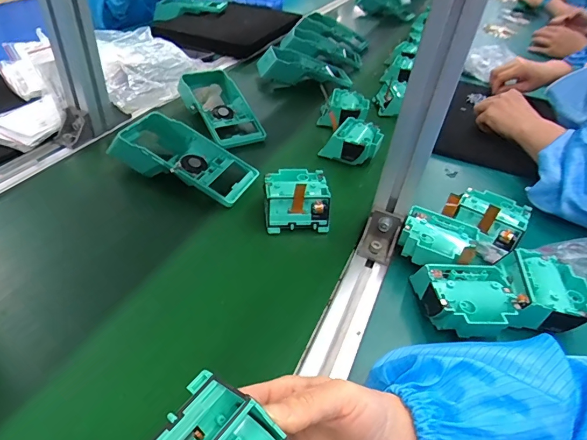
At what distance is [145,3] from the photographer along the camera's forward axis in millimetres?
1045

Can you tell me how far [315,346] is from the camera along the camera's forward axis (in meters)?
0.348

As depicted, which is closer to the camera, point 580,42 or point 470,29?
point 470,29

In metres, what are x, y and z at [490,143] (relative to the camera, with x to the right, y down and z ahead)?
(0.315, -0.121, 0.636)

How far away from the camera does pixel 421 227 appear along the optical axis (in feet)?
1.376

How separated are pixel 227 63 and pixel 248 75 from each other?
0.072 m

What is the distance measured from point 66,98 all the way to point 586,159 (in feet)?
2.205

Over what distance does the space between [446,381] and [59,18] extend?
569 millimetres

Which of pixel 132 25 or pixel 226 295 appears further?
pixel 132 25

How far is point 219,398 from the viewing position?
200 mm

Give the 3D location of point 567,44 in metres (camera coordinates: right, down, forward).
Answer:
(0.789, -0.506, 1.152)

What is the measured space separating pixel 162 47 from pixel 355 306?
26.36 inches

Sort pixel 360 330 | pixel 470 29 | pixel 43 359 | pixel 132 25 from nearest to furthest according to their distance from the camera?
pixel 470 29 < pixel 360 330 < pixel 43 359 < pixel 132 25

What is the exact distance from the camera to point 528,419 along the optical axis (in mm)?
233

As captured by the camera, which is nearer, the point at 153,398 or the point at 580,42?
the point at 153,398

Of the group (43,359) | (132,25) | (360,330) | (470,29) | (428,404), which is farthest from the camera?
(132,25)

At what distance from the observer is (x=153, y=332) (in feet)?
1.502

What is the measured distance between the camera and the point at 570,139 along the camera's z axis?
486 mm

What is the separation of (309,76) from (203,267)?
506 millimetres

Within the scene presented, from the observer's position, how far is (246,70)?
83.6 centimetres

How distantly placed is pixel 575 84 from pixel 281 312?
0.521 meters

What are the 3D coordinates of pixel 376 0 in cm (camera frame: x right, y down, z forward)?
(28.3, -75.2, 135.8)

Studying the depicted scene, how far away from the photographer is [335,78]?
2.680ft
